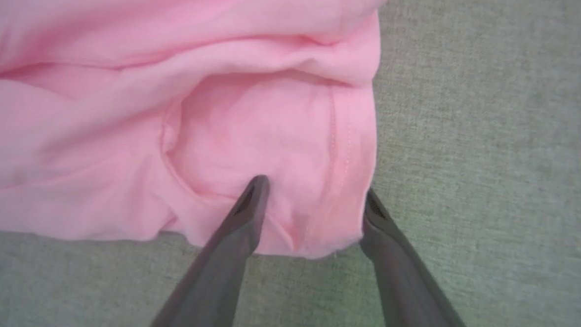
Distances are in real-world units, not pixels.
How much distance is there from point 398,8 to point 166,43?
0.333 feet

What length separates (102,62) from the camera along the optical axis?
0.107 m

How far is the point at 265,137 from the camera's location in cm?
10.7

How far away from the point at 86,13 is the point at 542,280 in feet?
0.664

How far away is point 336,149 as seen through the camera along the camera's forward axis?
0.100m

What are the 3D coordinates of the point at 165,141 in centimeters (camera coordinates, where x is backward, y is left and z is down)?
(-11.2, 5.6, -1.0)

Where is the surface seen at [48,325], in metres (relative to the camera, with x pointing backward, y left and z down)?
(-0.109, 0.111, 0.074)

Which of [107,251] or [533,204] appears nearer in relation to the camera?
[533,204]

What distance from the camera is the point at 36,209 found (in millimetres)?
111

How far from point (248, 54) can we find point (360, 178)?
0.217 ft

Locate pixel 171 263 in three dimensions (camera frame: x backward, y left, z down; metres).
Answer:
(-0.103, 0.049, 0.041)

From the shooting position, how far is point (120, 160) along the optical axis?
0.354ft

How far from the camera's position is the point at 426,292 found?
5.8 cm

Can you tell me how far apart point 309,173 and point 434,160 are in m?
0.049

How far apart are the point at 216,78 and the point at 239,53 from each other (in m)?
0.020

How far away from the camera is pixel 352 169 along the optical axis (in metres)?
0.097

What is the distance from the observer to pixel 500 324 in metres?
0.081

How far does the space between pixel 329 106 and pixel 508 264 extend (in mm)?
89

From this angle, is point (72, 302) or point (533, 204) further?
point (72, 302)

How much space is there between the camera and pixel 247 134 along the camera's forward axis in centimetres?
10.9

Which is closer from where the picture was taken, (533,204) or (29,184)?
(533,204)
